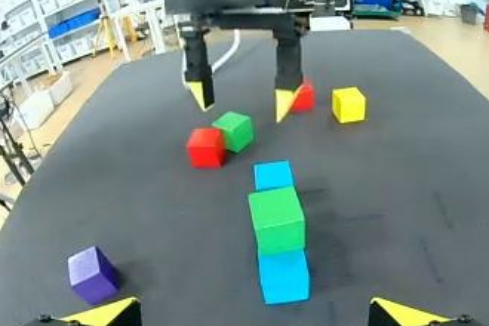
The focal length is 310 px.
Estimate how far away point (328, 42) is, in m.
0.562
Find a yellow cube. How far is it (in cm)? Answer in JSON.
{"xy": [347, 100], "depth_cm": 33.4}
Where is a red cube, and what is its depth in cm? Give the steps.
Location: (205, 144)
Opposite edges: (206, 128), (206, 166)
Size in the image = 166 - 128 = 38 px
Real size ≈ 4.0 cm
Depth = focal length · real size / size in the image = 310 · 4.0 / 38 = 32.6 cm
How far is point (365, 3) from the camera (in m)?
3.331
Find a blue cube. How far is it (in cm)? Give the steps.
Location: (283, 271)
Opposite edges: (261, 280), (308, 274)
Size in the image = √((308 - 261)² + (280 - 274)²) = 47 px
Real size ≈ 2.9 cm
Depth = focal length · real size / size in the image = 310 · 2.9 / 47 = 19.1 cm
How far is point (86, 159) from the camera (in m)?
0.367
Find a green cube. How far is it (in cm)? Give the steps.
Location: (277, 215)
Opposite edges: (272, 190), (284, 250)
Size in the image = √((284 - 272)² + (250 - 190)²) = 61 px
Real size ≈ 3.8 cm
Depth = focal length · real size / size in the image = 310 · 3.8 / 61 = 19.3 cm
